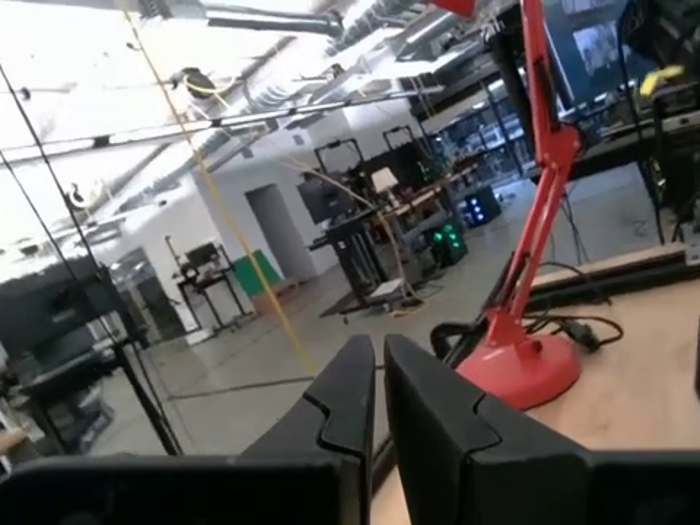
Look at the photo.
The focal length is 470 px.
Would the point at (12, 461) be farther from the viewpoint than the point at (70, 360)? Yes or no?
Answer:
no
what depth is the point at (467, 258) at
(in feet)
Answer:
16.6
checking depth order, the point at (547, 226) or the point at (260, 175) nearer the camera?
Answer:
point at (547, 226)
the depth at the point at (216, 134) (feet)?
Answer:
19.2
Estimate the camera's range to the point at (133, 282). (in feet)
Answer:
18.5
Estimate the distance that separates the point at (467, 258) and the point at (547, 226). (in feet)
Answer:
15.1
